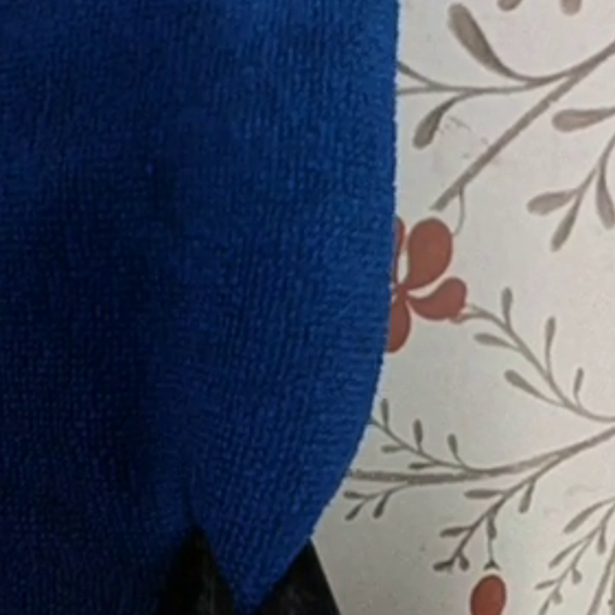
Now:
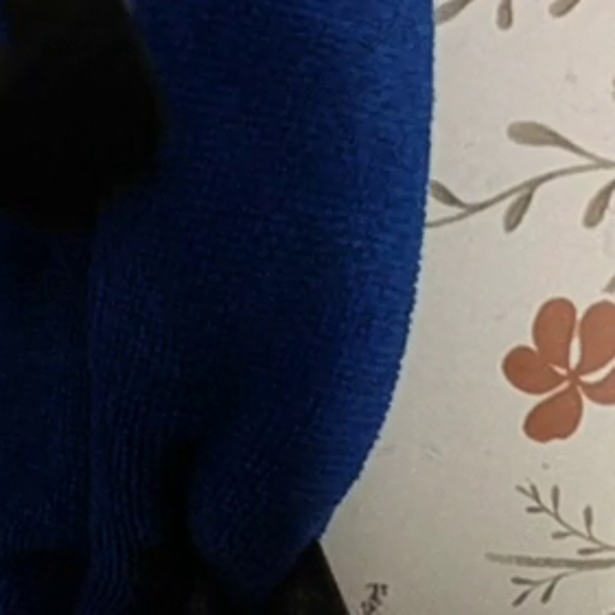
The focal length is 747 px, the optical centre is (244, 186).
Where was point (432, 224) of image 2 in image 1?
hidden
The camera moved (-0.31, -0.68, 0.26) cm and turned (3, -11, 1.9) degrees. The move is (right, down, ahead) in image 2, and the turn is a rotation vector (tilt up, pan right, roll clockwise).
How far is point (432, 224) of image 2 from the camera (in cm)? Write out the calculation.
In image 1: hidden, so can't triangulate
Estimated depth ≈ 9.8 cm
